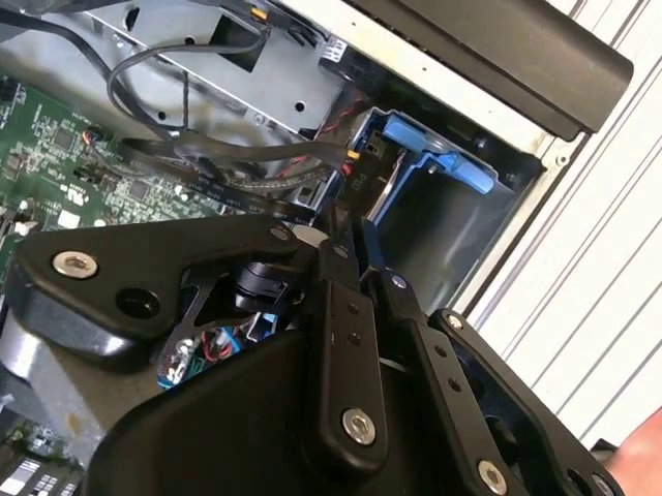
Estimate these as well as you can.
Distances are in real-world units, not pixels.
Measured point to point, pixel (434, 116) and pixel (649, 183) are 0.264 m apart.
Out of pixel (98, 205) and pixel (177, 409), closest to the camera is pixel (177, 409).
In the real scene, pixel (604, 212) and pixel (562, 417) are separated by 0.197 m, point to point.
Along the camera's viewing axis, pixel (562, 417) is 0.381 m out.
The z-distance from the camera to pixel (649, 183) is 0.319 m.
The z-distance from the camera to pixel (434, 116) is 0.160 m.
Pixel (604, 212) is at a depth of 0.326 m.
